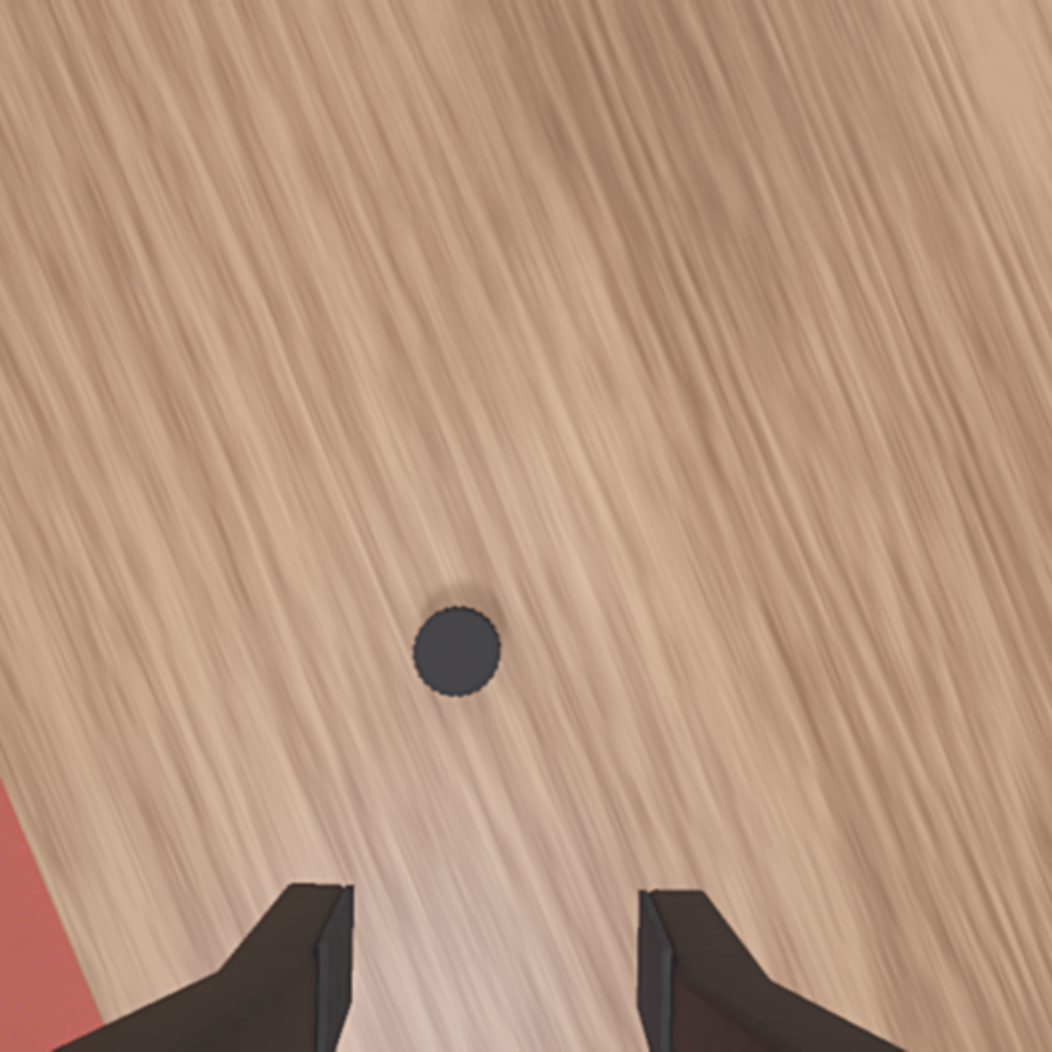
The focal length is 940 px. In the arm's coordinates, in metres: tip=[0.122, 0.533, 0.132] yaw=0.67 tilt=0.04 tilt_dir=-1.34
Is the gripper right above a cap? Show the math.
Cap: pixel (456, 651)
Where the gripper would land: (508, 724)
Gap right in the image ≈ -0.016 m
Gap up in the image ≈ 0.024 m
Image right, in the arm's axes = (cos(yaw), sin(yaw)) = (cos(0.67), sin(0.67)) = (0.784, 0.621)
Image up, in the arm's axes = (-sin(yaw), cos(yaw)) = (-0.621, 0.784)
Move = gap right · image right + gap up · image up = -0.016 · (0.784, 0.621) + 0.024 · (-0.621, 0.784) = (-0.027, 0.009) m
Target = tip + move = (0.122, 0.533) + (-0.027, 0.009) = (0.095, 0.542) m
Length of the move = √((-0.027)² + 0.009²) = 0.028 m
Lined up (within 0.02 m)? 0.028 ≥ 0.02, so no
